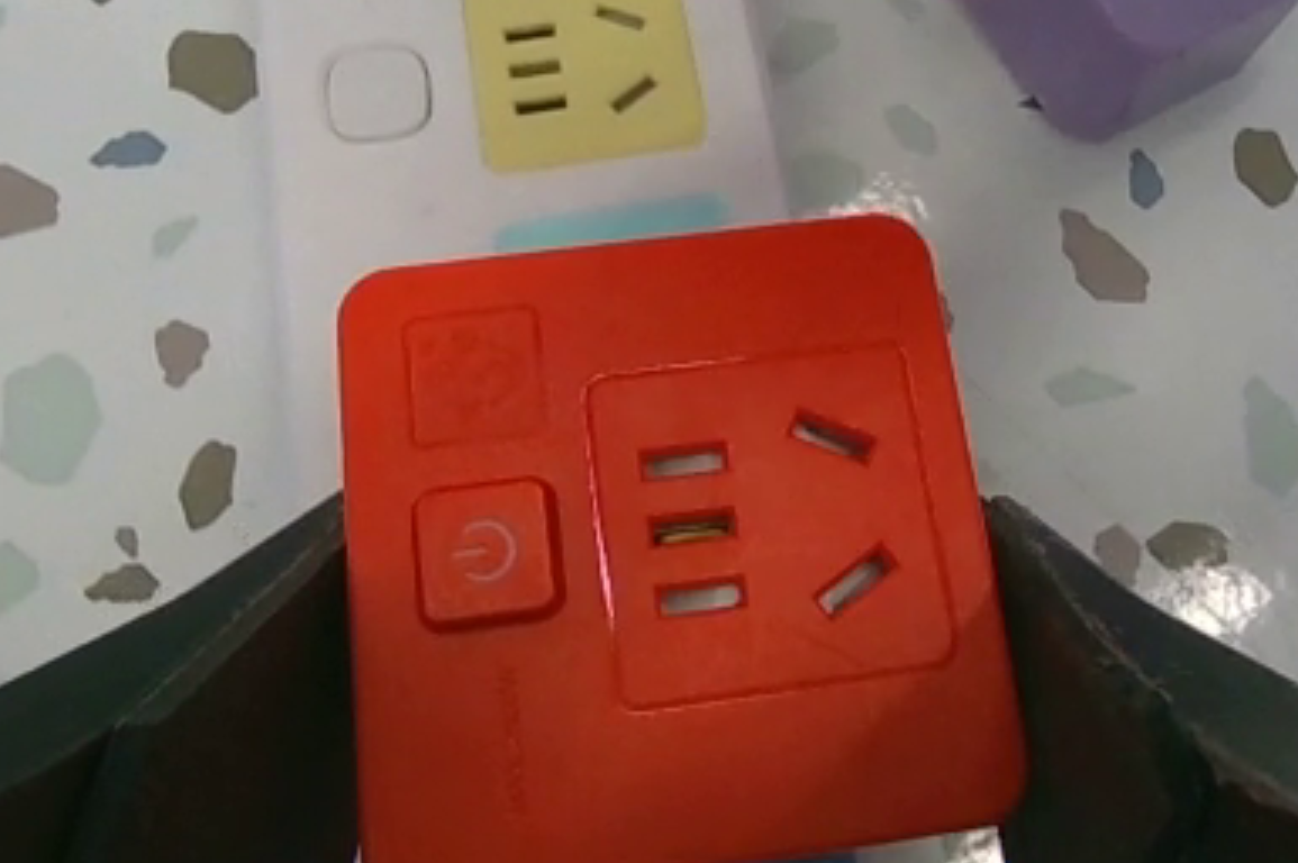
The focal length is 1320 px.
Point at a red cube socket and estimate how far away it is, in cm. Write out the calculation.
Location: (679, 628)
Edge pixels: (350, 600), (978, 510)
Apparent span = √((978 − 350)² + (600 − 510)²) = 634 px
Physical span ≈ 5.7 cm
Depth = focal length × physical span ÷ apparent span = 1320 × 5.7 ÷ 634 = 11.9 cm
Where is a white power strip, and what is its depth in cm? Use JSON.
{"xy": [507, 21], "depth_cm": 20.1}
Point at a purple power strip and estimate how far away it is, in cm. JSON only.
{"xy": [1114, 38], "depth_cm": 21.8}
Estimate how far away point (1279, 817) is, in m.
0.063
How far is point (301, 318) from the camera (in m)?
0.188
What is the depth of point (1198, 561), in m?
0.218
